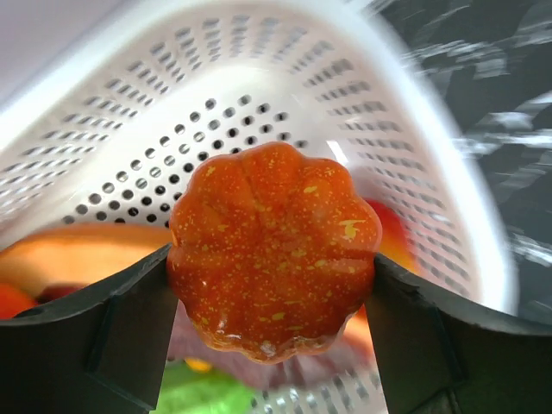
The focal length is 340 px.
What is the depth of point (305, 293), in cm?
9.9
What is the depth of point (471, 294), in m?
0.18
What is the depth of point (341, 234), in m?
0.10
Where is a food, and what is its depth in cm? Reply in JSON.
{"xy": [277, 237], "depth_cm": 10.2}
